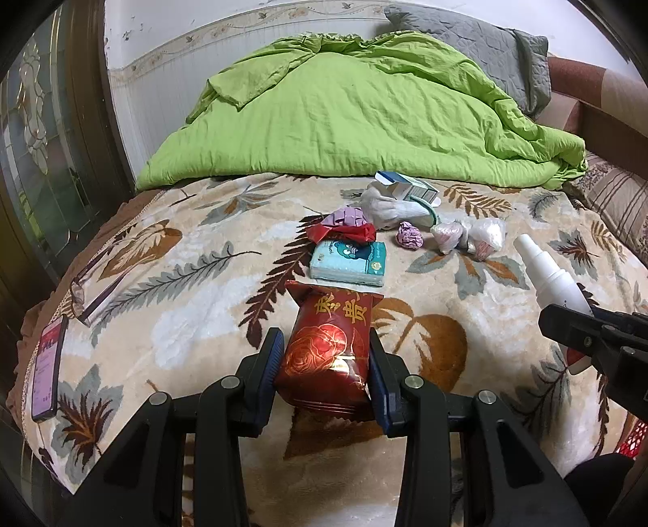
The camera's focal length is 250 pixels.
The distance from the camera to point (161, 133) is seventy-eight centimetres.
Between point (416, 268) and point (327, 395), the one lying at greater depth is point (416, 268).
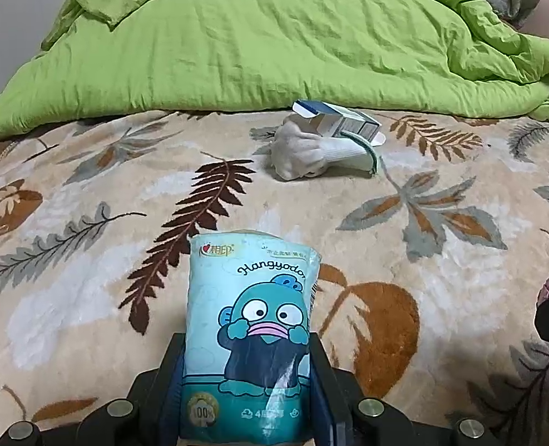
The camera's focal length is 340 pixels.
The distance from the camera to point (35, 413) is fourteen centimetres.
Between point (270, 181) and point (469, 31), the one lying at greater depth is point (469, 31).
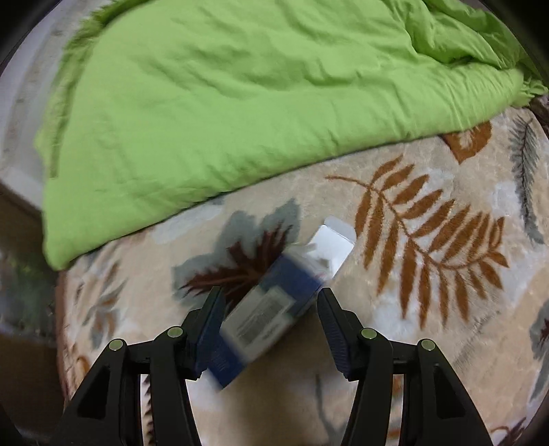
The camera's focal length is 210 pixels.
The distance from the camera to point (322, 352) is thirteen centimetres.
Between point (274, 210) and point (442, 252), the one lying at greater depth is point (274, 210).
